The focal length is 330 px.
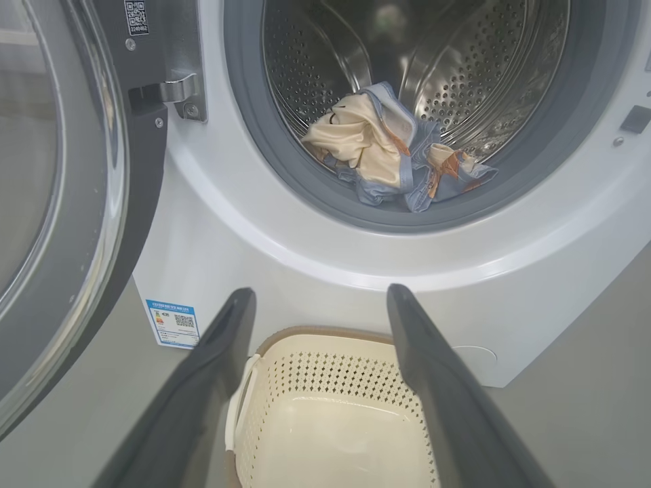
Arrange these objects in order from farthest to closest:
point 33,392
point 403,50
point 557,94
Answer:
1. point 403,50
2. point 557,94
3. point 33,392

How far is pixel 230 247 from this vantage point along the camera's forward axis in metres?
0.370

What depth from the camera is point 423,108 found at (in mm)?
581

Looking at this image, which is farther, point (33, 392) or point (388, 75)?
point (388, 75)

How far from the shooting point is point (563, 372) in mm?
582

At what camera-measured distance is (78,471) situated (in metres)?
0.395

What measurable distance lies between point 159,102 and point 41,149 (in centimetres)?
9.7

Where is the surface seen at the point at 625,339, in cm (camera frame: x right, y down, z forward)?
(62.0, 19.9, 65.7)

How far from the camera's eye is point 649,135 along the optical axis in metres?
0.275

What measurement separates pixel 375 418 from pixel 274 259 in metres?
0.301

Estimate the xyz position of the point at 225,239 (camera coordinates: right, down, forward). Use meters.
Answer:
(-0.108, -0.005, 0.362)

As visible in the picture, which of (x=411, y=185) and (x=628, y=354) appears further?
(x=628, y=354)

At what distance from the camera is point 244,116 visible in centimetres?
28.8

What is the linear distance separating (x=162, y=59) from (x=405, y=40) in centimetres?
44.8

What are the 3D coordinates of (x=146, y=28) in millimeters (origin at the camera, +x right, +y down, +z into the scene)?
(-115, -140, 207)

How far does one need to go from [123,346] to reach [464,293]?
51.0 centimetres

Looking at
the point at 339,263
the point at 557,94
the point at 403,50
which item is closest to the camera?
the point at 557,94

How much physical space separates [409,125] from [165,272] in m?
0.332

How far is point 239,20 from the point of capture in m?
0.238

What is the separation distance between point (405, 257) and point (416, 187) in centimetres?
8.4

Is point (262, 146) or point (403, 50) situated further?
point (403, 50)

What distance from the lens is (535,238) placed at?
0.354m

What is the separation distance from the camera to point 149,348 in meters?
0.524
